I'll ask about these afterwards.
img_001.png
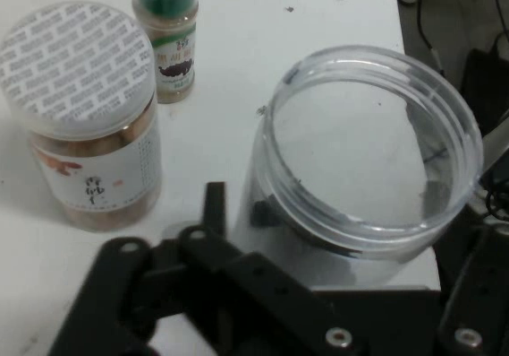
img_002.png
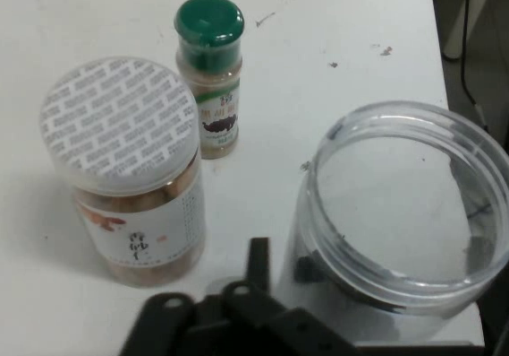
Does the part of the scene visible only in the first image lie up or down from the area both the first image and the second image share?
down
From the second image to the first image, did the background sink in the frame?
no
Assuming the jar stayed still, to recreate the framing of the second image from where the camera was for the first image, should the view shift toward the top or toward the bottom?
toward the top
